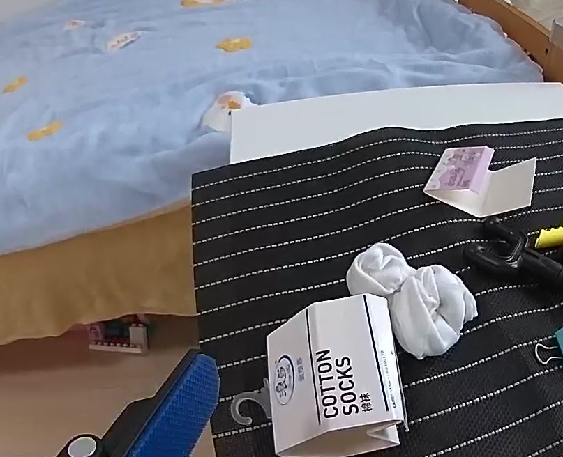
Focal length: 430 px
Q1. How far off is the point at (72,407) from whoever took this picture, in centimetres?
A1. It's 72.7 centimetres away.

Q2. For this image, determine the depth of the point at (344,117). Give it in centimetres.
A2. 39.1 centimetres or so.

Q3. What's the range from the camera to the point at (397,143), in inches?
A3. Roughly 13.4 inches from the viewpoint.

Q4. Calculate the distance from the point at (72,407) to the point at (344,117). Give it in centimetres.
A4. About 74.2 centimetres.

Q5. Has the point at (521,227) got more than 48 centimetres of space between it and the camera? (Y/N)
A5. N

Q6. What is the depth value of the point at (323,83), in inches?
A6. Roughly 20.9 inches.

